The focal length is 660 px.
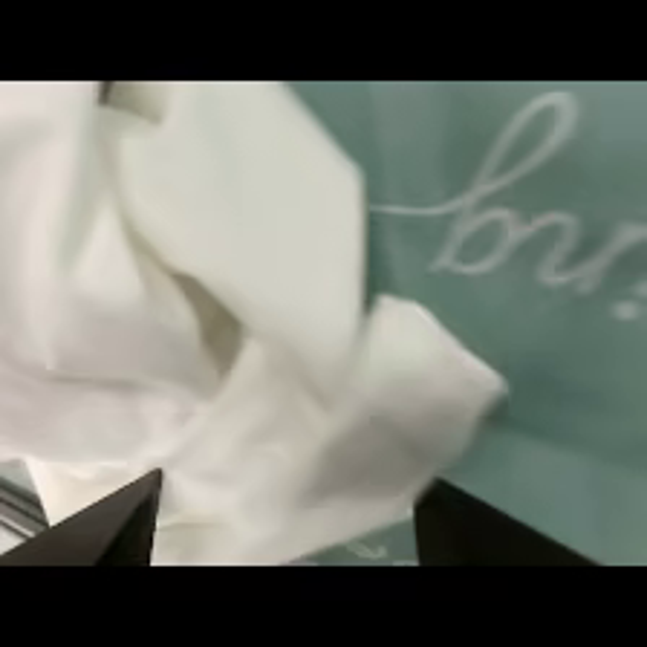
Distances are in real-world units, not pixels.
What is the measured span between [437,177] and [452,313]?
35 millimetres

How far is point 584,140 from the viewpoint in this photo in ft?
0.425

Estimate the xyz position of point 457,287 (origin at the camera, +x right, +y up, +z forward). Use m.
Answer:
(0.044, 0.018, 0.164)

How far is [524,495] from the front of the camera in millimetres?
181

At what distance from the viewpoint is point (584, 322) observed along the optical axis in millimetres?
148

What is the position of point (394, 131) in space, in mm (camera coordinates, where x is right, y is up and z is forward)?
(26, 53, 154)

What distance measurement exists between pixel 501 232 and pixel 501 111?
26mm

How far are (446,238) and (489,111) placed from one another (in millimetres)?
31

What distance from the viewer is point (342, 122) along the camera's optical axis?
16.0cm

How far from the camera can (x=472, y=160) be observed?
14.5 cm

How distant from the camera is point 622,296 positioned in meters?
0.140

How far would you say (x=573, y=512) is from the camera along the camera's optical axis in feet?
0.569

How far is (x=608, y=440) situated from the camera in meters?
0.158

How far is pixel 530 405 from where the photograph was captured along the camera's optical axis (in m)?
0.167

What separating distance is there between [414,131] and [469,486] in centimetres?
10.1

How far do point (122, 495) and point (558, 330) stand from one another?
114 mm

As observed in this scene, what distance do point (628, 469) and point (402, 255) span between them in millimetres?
74

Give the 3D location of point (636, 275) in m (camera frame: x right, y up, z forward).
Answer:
(0.073, 0.017, 0.136)
